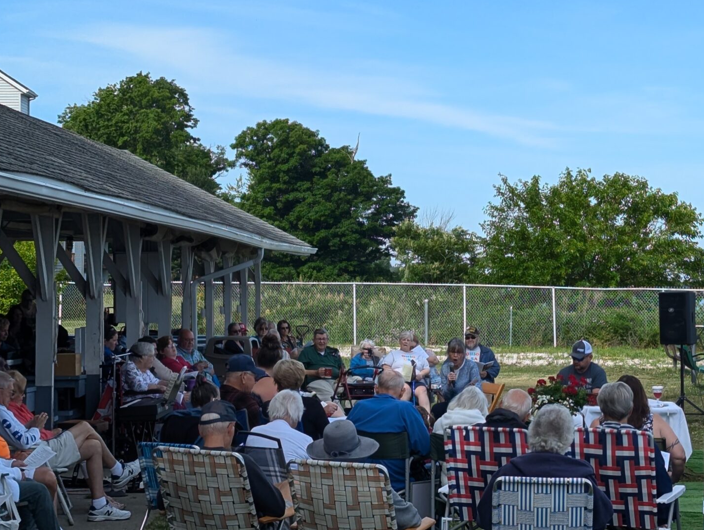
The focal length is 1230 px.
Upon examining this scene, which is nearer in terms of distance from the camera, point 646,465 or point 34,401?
point 646,465

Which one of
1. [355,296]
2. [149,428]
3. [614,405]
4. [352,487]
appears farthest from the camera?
[355,296]

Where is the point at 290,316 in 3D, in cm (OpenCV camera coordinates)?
(-147, 124, 2956)

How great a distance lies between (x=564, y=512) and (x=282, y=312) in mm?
24179

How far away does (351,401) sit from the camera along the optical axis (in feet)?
43.5

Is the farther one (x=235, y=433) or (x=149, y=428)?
(x=149, y=428)

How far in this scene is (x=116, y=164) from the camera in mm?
18729

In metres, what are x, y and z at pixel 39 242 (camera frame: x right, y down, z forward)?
(-2.85, -0.21, 11.33)

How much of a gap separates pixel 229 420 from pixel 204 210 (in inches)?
451

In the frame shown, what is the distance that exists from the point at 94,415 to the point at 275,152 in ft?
141

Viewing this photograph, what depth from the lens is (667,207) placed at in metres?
36.3

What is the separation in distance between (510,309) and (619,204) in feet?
32.4

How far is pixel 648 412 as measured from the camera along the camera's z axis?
7.81m

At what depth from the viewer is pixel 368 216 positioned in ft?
180

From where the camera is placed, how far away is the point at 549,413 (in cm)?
617

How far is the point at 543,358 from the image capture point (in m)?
26.7

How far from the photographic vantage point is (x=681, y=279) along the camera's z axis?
35894 mm

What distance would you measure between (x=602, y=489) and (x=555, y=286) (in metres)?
25.2

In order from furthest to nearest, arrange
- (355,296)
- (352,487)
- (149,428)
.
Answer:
(355,296) → (149,428) → (352,487)

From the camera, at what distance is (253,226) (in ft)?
74.5

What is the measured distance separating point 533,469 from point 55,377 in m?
7.27

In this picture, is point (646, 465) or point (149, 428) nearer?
point (646, 465)

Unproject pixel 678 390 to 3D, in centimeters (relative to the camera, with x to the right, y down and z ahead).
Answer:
(542, 208, 2014)
